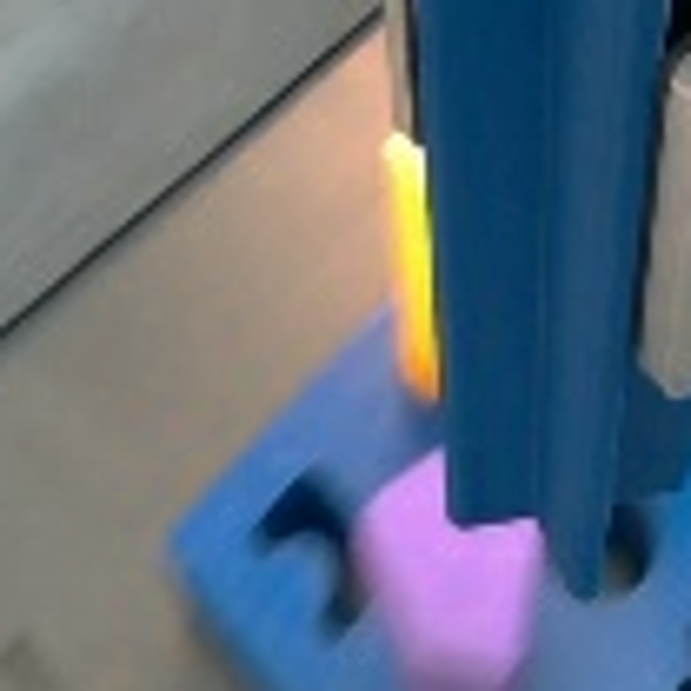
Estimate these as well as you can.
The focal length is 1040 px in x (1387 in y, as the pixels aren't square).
A string stretched from point (x=229, y=594) to point (x=475, y=289) would measure 27.5 centimetres.
The camera sees point (x=109, y=494) at a depth of 48.0 centimetres.
Comparing how far point (x=229, y=594) and point (x=56, y=468) are from the camera, the nearer is point (x=229, y=594).
The picture puts point (x=475, y=289) at a depth of 14.0 centimetres.
Looking at point (x=229, y=169) and point (x=448, y=614), the one further back is point (x=229, y=169).
The z-distance from the camera to point (x=149, y=129) is 54.7 centimetres.
